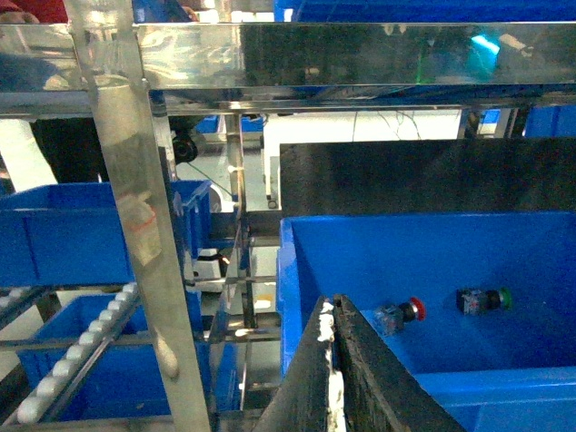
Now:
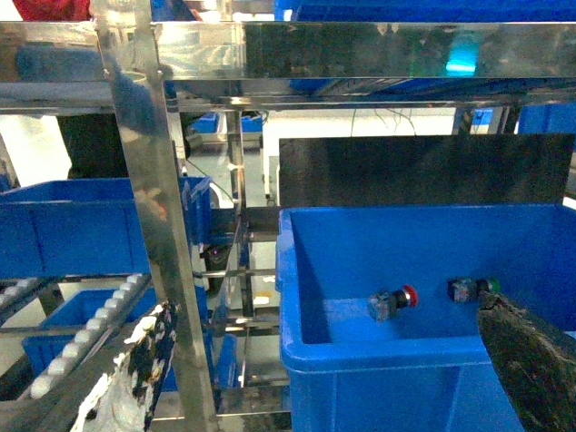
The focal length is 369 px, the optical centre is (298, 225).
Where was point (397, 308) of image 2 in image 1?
[404, 321]
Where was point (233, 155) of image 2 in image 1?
[232, 157]
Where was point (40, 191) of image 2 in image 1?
[35, 197]
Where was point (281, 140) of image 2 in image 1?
[281, 145]
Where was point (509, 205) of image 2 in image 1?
[520, 213]
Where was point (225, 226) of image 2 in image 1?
[225, 231]
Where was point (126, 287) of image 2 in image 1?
[122, 297]
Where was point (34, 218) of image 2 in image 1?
[28, 225]
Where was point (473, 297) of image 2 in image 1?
[484, 309]
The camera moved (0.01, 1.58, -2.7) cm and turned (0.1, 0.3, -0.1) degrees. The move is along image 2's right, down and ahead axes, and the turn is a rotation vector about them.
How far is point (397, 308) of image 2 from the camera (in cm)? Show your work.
Match in image 1: (404, 321)
Lens distortion: small
Without the rotation = (404, 321) rotated by (-0.1, -0.3, 0.1) degrees = (402, 322)
Shift in y = 322 - 308 = 14 px
Pixels from centre = 322 - 225 = 97 px
Depth = (focal length · move down - pixels from centre · move ahead) / shift = (369 · 1.58 - 97 · (-2.7)) / 14 = (583.02 - (-261.9)) / 14 = 844.92 / 14 = 60.4 cm
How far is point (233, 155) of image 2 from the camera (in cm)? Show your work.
Match in image 1: (232, 157)
Lens distortion: small
Without the rotation = (232, 157) rotated by (-0.1, -0.3, 0.1) degrees = (230, 157)
Shift in x = 230 - 233 = -3 px, too small to triangulate
Estimated depth ≈ 100.0 cm
